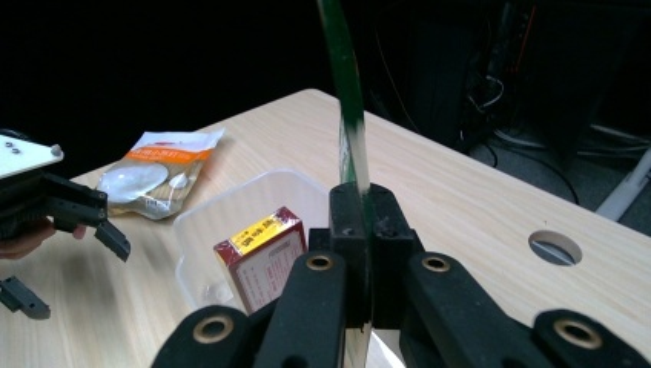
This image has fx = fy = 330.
depth at the spot at pixel 601,307 (m): 0.30
distance from camera to the spot at pixel 284,134 (m): 0.59
further back: the spot at pixel 512,285 or the spot at pixel 484,178: spot at pixel 484,178
depth offset the spot at pixel 484,40 relative to the spot at pixel 404,258 (m): 1.35
the spot at pixel 492,281 depth (m): 0.33
true distance the spot at pixel 404,258 to the spot at pixel 601,307 (m): 0.34
the spot at pixel 284,134 ↔ the spot at pixel 484,40 distance (m): 1.24
